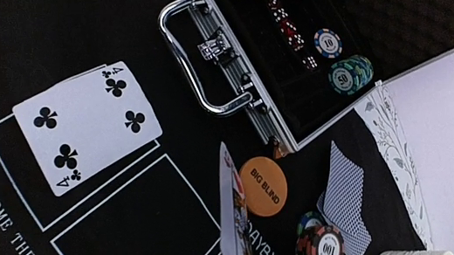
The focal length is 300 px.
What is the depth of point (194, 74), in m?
0.214
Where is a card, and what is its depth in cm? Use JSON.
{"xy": [83, 124], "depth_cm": 16.0}
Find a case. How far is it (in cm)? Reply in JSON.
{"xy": [403, 6], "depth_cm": 29.4}
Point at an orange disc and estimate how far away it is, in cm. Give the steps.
Position in the image: (264, 179)
Edge pixels: (258, 157), (271, 214)
Apparent size = √((271 - 258)² + (214 - 157)²) = 58 px
Real size ≈ 4.7 cm
Depth = focal length · real size / apparent size = 300 · 4.7 / 58 = 24.3 cm
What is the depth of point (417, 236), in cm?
39.5
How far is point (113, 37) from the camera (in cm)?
18.8
